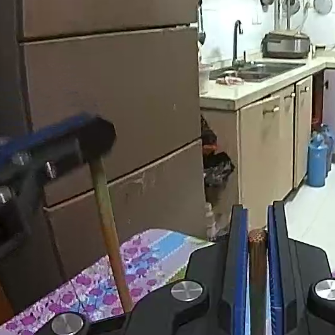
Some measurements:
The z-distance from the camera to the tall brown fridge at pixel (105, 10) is 0.81 m.
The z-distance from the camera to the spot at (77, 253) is 0.89 m.
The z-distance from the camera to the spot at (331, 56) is 2.67 m.
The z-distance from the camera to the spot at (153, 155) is 1.04 m.
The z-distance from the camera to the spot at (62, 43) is 0.75 m.
